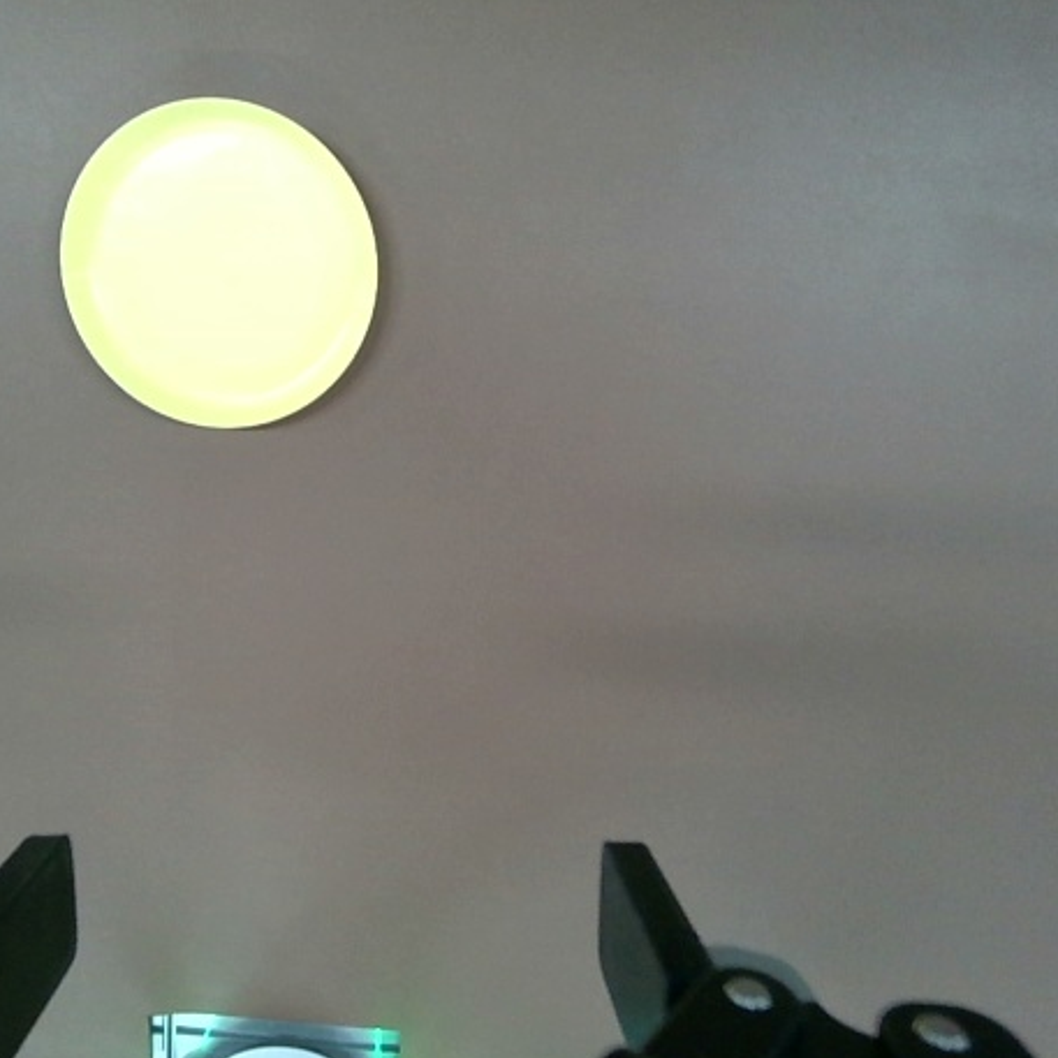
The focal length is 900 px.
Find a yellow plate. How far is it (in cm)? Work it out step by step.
Pixel: (218, 234)
Edge pixels: (218, 100), (218, 427)
Size in pixels = 427 - 100 = 327 px
True size ≈ 18.5 cm
Depth = focal length · true size / size in pixels = 900 · 18.5 / 327 = 50.9 cm
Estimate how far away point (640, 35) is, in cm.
49.6
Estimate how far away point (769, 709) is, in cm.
60.7
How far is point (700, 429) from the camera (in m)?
0.56
